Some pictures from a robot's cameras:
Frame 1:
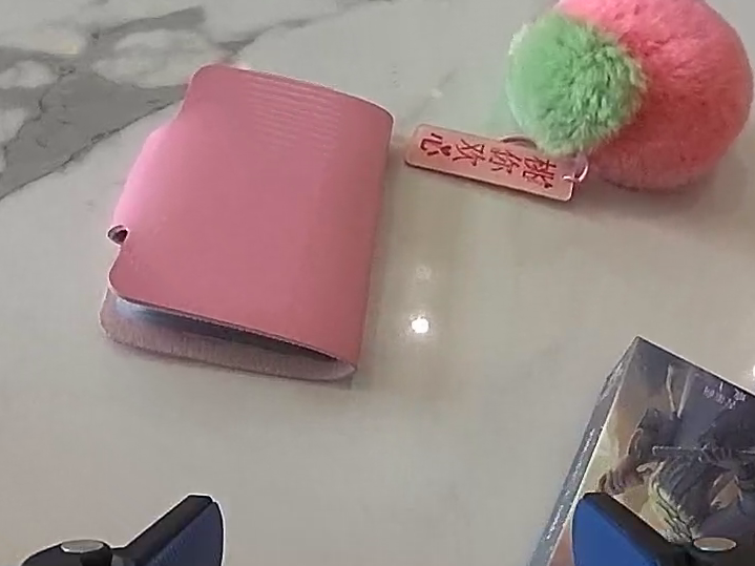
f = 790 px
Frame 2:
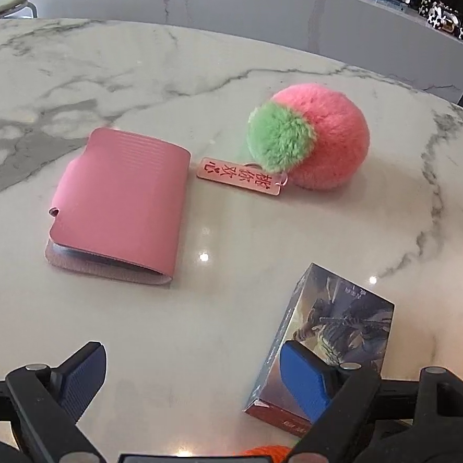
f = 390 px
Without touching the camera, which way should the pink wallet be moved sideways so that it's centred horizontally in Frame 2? Right.
